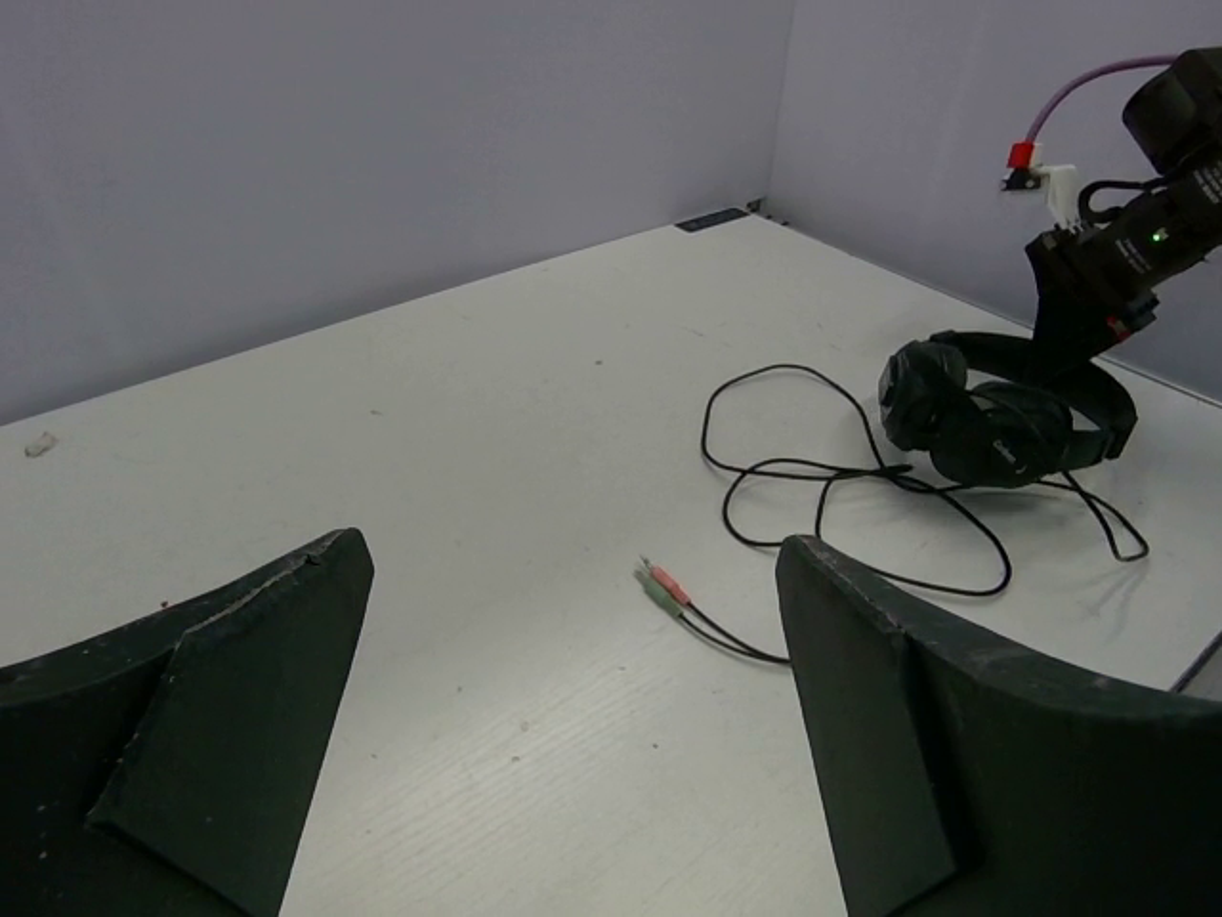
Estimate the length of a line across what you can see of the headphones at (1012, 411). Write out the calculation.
True size ≈ 18.3 cm
Edge pixels: (881, 401), (1135, 421)
Size in pixels = √((1135 - 881)² + (421 - 401)²) = 255 px
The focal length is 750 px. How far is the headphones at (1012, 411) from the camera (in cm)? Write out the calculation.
Depth = focal length × true size / size in pixels = 750 × 18.3 / 255 = 53.8 cm
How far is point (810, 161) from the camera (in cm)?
96.8
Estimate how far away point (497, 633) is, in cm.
46.1
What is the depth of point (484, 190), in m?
0.791
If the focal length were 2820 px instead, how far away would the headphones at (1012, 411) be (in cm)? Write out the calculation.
Depth = focal length × true size / size in pixels = 2820 × 18.3 / 255 = 202.4 cm
